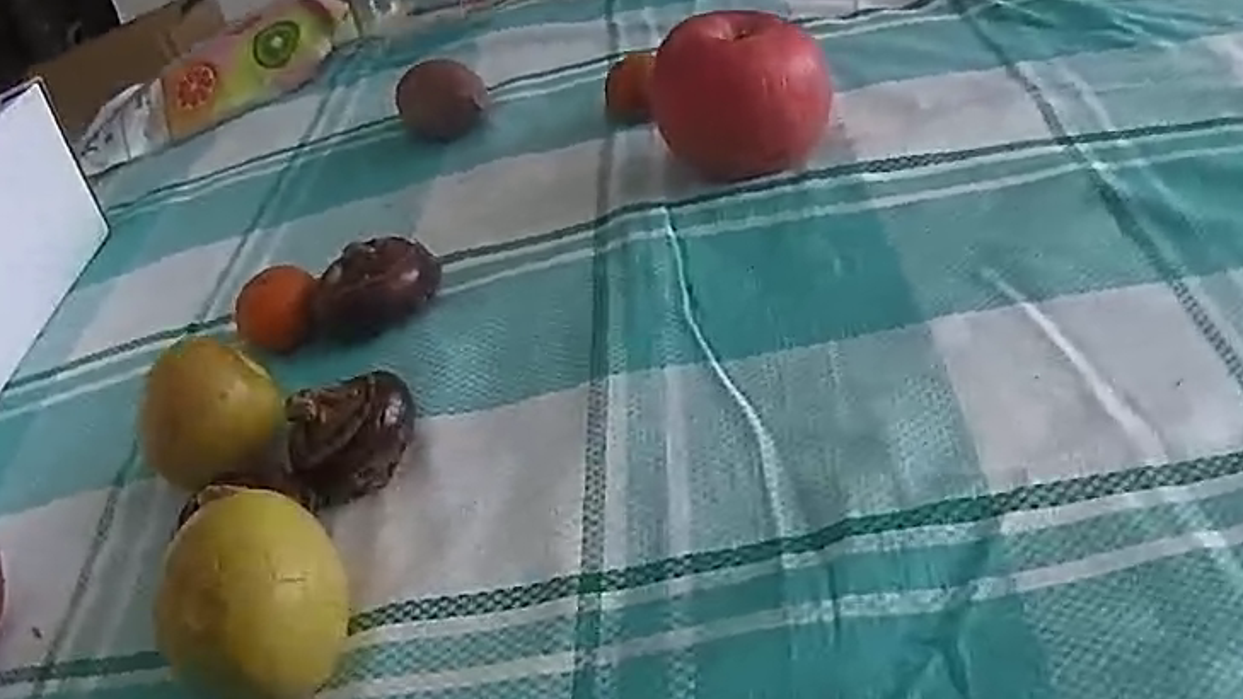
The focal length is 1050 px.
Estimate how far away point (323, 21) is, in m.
0.608
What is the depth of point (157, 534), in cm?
29.3
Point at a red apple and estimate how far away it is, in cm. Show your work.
Location: (742, 96)
Endpoints: (652, 95), (831, 95)
Size in pixels = 831 − 652 = 179 px
Actual size ≈ 6.5 cm
Depth = focal length × actual size ÷ size in pixels = 1050 × 6.5 ÷ 179 = 38.1 cm
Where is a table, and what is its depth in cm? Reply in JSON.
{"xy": [1104, 358], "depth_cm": 28.0}
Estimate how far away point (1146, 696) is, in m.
0.202
